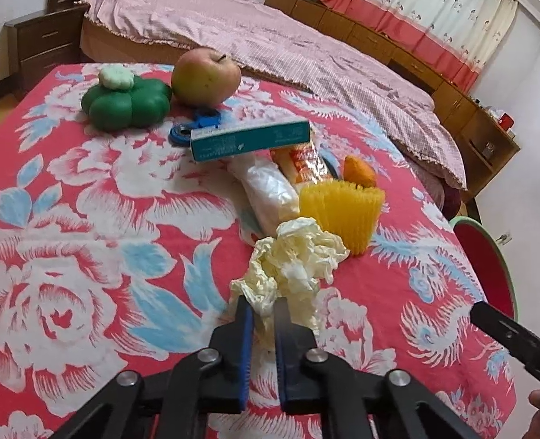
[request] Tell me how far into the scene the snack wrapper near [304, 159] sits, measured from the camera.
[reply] 8.5 in
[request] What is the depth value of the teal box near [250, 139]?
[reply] 7.3 in
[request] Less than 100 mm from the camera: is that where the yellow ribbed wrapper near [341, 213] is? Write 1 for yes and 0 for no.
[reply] 0
